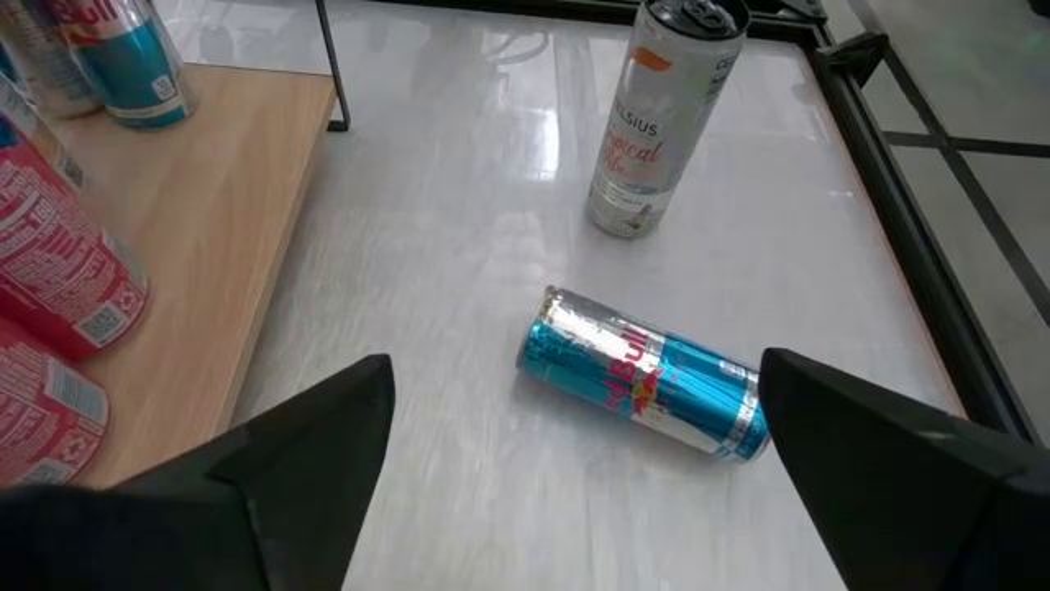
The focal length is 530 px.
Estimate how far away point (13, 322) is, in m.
0.208
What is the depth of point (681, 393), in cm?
27.6
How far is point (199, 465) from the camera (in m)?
0.061
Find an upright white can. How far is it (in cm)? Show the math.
Pixel: (665, 115)
Opposite edges: (614, 100), (704, 125)
Apparent span = sqrt((704 - 614)**2 + (125 - 100)**2) = 93 px
True span ~ 5.3 cm
Distance = focal length * true span / apparent span = 530 * 5.3 / 93 = 30.2 cm
